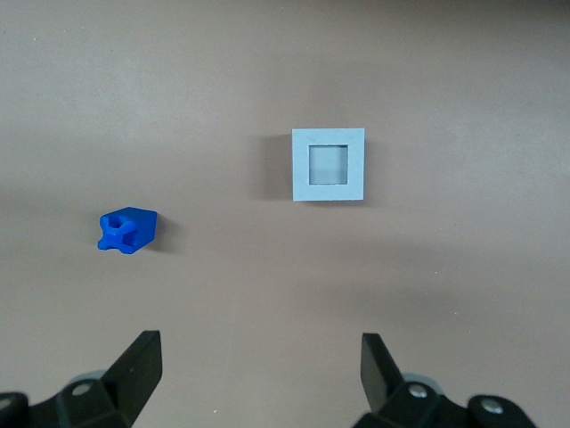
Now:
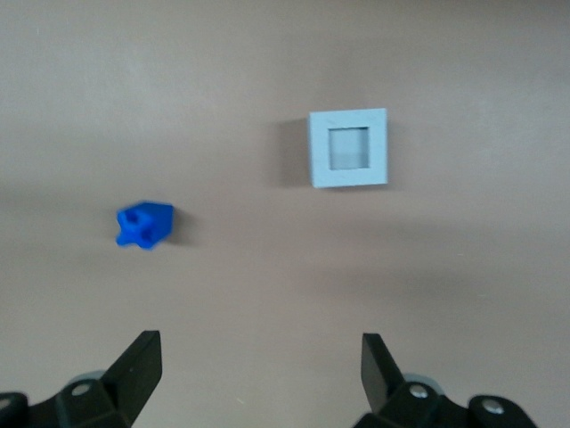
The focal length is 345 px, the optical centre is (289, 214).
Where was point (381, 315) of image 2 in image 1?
[357, 329]
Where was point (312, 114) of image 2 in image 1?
[294, 131]
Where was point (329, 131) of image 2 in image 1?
[310, 147]
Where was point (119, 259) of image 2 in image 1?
[101, 263]
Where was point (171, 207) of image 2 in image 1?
[155, 213]
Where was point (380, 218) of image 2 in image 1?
[358, 234]
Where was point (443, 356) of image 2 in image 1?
[417, 372]
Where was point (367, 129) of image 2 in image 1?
[346, 147]
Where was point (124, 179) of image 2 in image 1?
[110, 185]
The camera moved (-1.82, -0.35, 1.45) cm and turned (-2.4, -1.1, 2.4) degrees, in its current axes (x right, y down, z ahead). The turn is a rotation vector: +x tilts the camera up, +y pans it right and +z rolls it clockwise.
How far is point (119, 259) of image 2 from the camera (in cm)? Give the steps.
In image 1: (101, 263)
Lens distortion: small
With the camera's turn undone = (101, 263) rotated by (2.4, 1.1, -2.4) degrees = (112, 255)
Shift in x = 112 - 119 = -7 px, too small to triangulate
Depth by eye ≈ 51.6 cm
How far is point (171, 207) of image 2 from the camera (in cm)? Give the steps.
In image 1: (155, 213)
Lens distortion: small
With the camera's turn undone = (155, 213) rotated by (2.4, 1.1, -2.4) degrees = (162, 204)
Shift in x = 162 - 171 = -9 px, too small to triangulate
Depth by eye ≈ 49.4 cm
